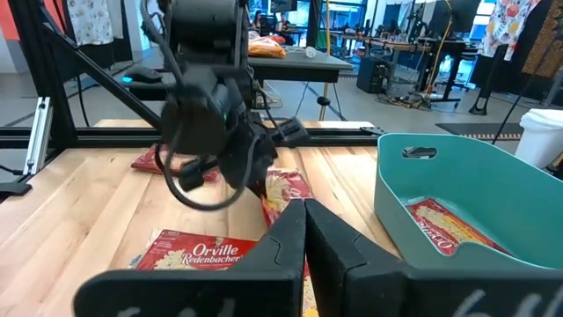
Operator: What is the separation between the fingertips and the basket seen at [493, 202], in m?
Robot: 0.433
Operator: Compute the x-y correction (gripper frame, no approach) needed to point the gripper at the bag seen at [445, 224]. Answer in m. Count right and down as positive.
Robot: (0.236, 0.182)
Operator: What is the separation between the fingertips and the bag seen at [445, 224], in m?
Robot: 0.399
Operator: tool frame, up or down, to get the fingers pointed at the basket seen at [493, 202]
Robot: down
